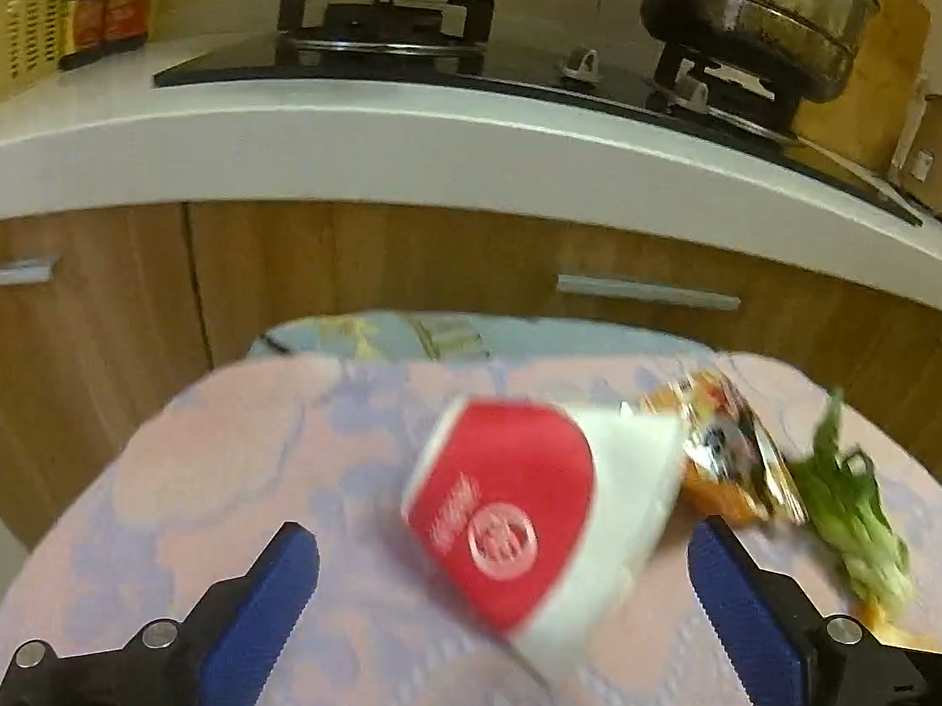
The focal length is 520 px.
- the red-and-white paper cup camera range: 151 mm
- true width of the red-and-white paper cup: 76 mm
